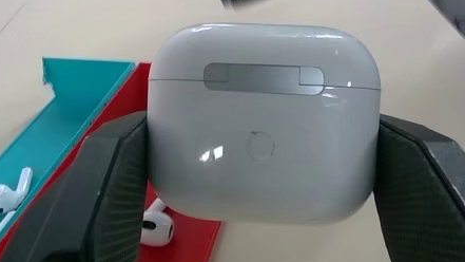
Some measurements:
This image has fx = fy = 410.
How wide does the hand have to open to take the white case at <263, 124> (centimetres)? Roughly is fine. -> about 5 cm
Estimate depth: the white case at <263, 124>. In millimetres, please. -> about 89 mm
